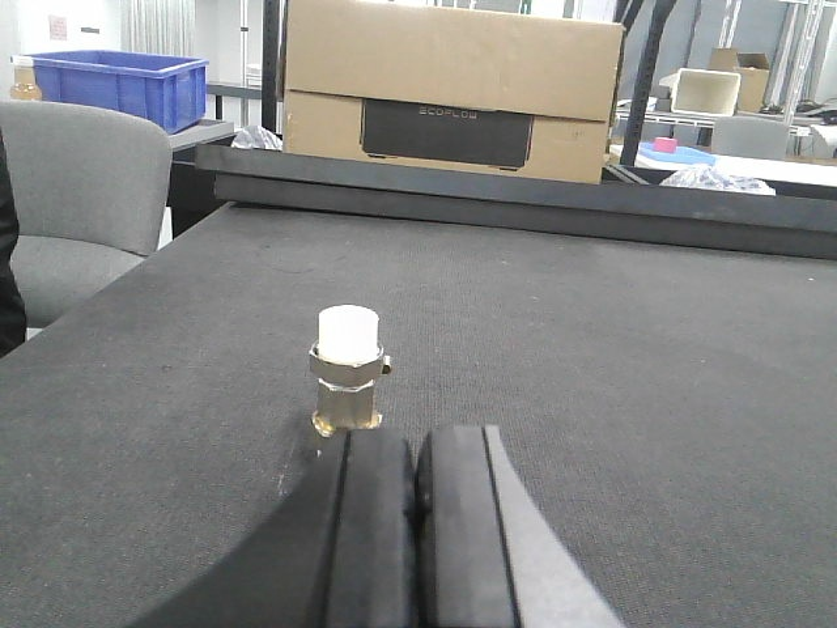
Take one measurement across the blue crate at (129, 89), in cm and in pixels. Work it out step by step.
True span: about 38.6 cm
Opposite edges: (36, 81), (205, 97)
Span in the image = sqrt((205 - 36)^2 + (97 - 81)^2) = 170 px
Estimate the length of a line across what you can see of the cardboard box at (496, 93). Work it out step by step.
True span: about 43.9 cm
Opposite edges: (286, 74), (613, 104)
Span in the image = sqrt((613 - 286)^2 + (104 - 74)^2) = 328 px
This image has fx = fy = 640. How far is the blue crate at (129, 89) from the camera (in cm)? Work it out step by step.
Depth = focal length * true span / span in the image = 640 * 38.6 / 170 = 145.3 cm
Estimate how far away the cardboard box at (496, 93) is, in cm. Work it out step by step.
Depth = focal length * true span / span in the image = 640 * 43.9 / 328 = 85.7 cm
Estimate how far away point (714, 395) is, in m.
0.492
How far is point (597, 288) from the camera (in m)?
0.709
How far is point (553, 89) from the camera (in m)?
0.853
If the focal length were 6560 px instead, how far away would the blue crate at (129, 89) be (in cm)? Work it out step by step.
Depth = focal length * true span / span in the image = 6560 * 38.6 / 170 = 1489.5 cm
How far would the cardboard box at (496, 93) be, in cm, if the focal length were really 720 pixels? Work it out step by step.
Depth = focal length * true span / span in the image = 720 * 43.9 / 328 = 96.4 cm
